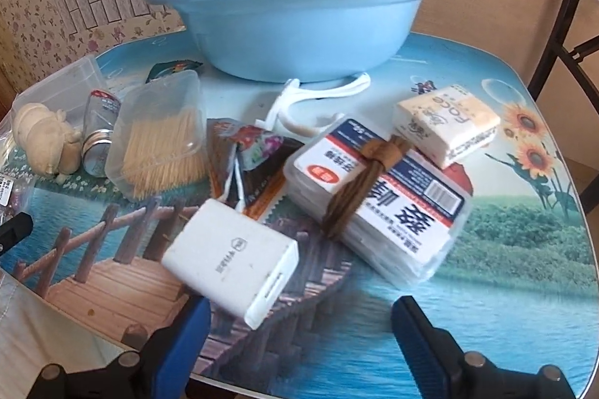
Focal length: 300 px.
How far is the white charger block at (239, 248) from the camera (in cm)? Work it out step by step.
True size ~ 3.6 cm
Endpoints: (207, 297), (257, 222)
Size in pixels = sqrt((257 - 207)**2 + (297 - 222)**2) = 90 px
Distance from the camera = focal length * true size / size in pixels = 300 * 3.6 / 90 = 12.0 cm
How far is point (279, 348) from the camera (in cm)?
11.6
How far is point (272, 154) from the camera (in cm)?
14.6
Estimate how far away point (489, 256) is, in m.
0.131
